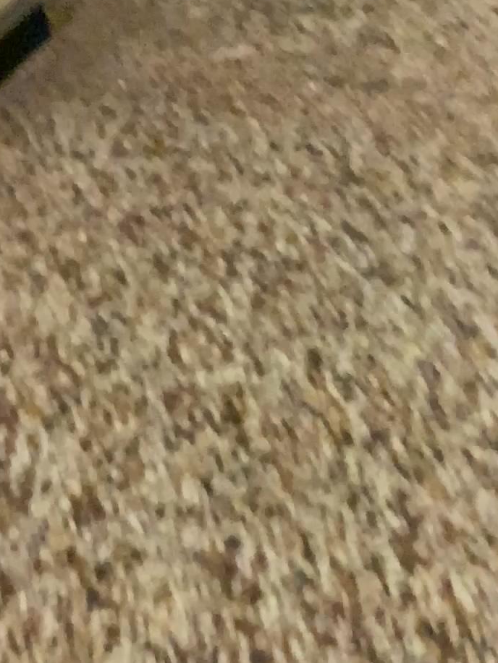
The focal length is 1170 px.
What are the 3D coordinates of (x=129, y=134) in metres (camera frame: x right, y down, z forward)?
(-0.21, -0.36, 2.12)

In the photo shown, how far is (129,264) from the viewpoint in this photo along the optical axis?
6.08ft

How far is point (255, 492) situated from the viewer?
4.85 feet

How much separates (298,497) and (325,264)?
17.6 inches

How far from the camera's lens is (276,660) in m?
1.30

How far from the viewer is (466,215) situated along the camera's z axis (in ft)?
5.91

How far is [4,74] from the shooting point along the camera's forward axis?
232cm

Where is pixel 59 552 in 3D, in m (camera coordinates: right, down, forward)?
(-0.24, 0.28, 1.46)

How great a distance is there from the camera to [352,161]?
1949mm

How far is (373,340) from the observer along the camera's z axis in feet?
5.38

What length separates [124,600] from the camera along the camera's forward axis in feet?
4.56

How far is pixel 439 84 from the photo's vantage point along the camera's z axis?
2.08 meters

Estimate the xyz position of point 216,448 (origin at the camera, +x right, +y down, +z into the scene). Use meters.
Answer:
(-0.04, 0.16, 1.54)
